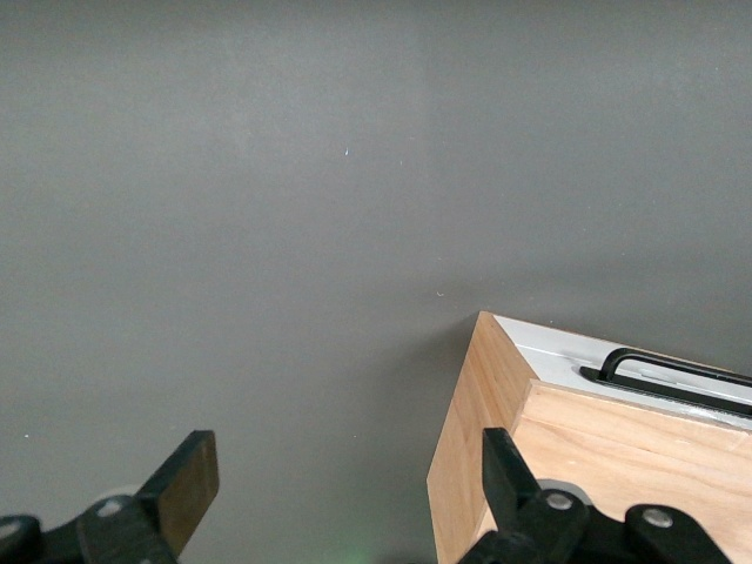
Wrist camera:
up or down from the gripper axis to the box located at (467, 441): down
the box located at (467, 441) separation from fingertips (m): 0.36
